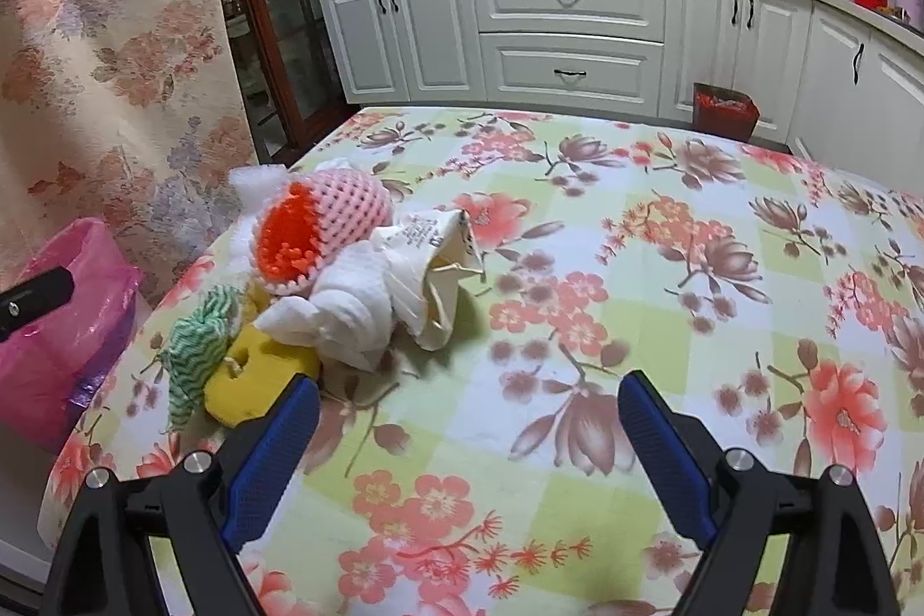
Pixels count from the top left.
Where would you grab the yellow sponge, its right or left side, to pull it out toward the nearest side edge of the image? -> left
A vertical partition drawn in the image halfway between the white paper wrapper and the yellow sponge splits the picture in two. Which part holds the white paper wrapper: left or right? -> right
